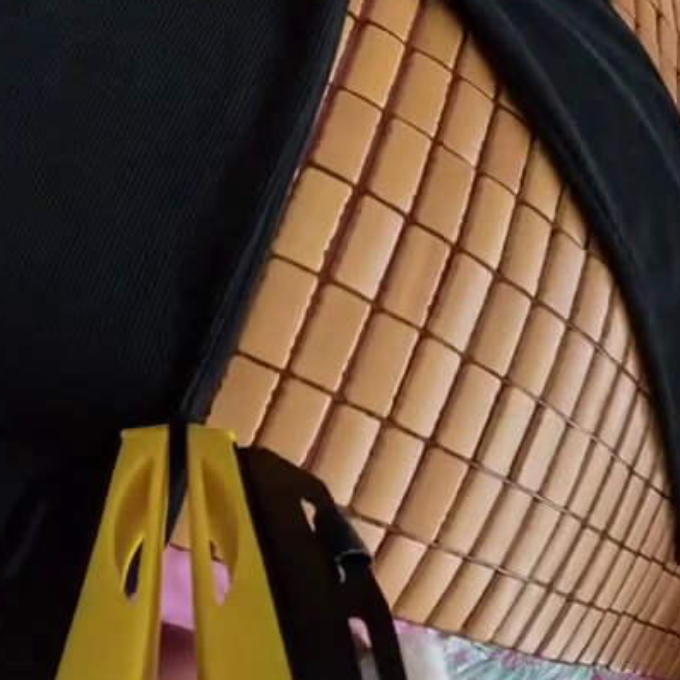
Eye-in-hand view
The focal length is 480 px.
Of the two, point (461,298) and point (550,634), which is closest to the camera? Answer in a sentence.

The nearer one is point (461,298).

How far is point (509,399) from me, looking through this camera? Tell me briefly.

Estimated at 9.7 inches.

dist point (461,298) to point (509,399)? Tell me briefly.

About 2.2 inches, straight-line.

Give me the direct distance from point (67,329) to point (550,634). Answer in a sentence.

I get 13.4 inches.

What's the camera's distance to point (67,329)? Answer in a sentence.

The depth is 6.6 inches.

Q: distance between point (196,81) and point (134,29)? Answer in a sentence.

It comes to 1.4 inches.

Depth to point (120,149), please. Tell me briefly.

Close to 6.7 inches.

